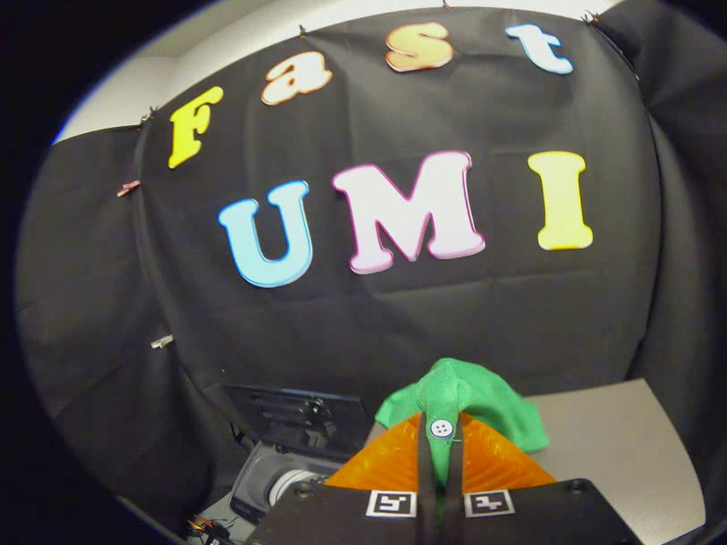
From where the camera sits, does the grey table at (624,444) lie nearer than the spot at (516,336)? Yes
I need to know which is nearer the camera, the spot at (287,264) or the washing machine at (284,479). The washing machine at (284,479)
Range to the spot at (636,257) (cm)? 54.3 cm
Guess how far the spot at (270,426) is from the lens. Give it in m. 0.520 m
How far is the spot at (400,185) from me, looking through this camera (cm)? 70.4 cm
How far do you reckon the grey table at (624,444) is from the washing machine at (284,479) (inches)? 26.5 in
